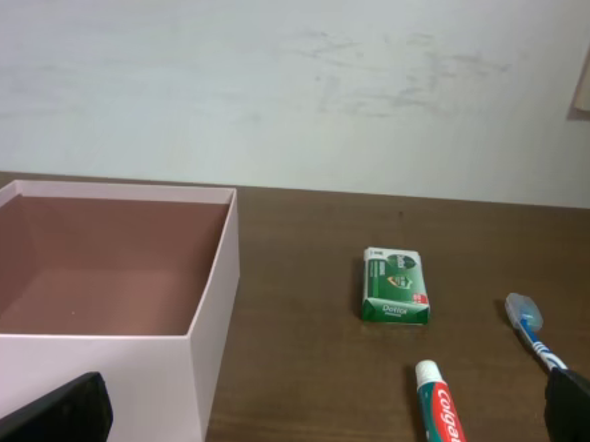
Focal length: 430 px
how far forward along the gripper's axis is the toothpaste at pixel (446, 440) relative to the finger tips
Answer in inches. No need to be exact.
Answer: 4 in
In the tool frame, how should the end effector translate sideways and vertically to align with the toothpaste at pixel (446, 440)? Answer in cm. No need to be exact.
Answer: 8 cm right; 15 cm down
